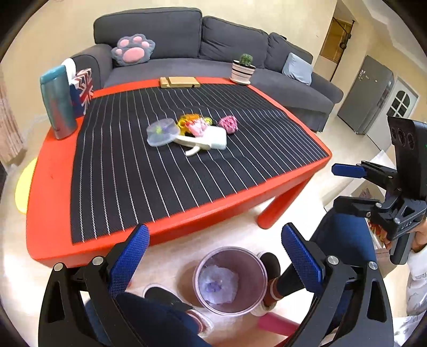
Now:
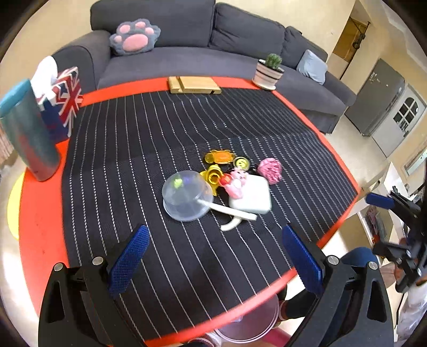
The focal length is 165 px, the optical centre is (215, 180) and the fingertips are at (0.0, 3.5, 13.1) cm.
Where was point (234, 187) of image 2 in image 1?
[195, 127]
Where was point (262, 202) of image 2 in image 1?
[219, 140]
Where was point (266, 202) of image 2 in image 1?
[222, 140]
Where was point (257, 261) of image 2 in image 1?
[213, 177]
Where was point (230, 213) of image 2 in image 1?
[191, 141]
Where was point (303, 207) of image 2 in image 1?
[262, 152]
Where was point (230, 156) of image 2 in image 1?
[198, 116]
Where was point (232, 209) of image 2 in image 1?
[192, 139]
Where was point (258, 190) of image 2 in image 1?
[216, 133]
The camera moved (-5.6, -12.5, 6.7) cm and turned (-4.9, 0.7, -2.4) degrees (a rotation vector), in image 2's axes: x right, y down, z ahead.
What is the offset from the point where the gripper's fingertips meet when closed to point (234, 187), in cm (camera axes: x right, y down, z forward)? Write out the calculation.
Same point in image 1: (195, 127)
Lens distortion: small
Without the rotation = (195, 127) rotated by (4.9, -0.7, 2.4) degrees = (195, 110)
Disparity in y = 110 - 187 = -77 px
Pixels from centre = 110 - 180 = -70 px
Depth = (focal length * move down - pixels from centre * move ahead) / disparity = (165 * (-12.5) - (-70) * 6.7) / (-77) = (-2062.5 - (-469)) / (-77) = -1593.5 / (-77) = 20.7 cm
Right of the camera = (x - centre x) * depth / focal length = (234 - 215) * 20.7 / 165 = 2.4 cm
Down from the camera = (y - centre y) * depth / focal length = (187 - 180) * 20.7 / 165 = 0.9 cm
From the fingertips = (right, down, depth) - fingertips = (2.4, 0.9, 20.7) - (0.0, 3.5, 13.1) = (2.4, -2.6, 7.6) cm
Between the fingers? no
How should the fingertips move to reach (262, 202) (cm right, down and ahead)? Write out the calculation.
Same point in image 1: (219, 140)
Lens distortion: small
Without the rotation = (219, 140) rotated by (4.9, -0.7, 2.4) degrees = (219, 125)
Disparity in y = 125 - 202 = -77 px
Pixels from centre = 125 - 180 = -55 px
Depth = (focal length * move down - pixels from centre * move ahead) / disparity = (165 * (-12.5) - (-55) * 6.7) / (-77) = (-2062.5 - (-368.5)) / (-77) = -1694 / (-77) = 22.0 cm
Right of the camera: about 6.5 cm
Down from the camera: about 3.0 cm
From the fingertips = (right, down, depth) - fingertips = (6.5, 3.0, 22.0) - (0.0, 3.5, 13.1) = (6.5, -0.5, 8.9) cm
Between the fingers? no
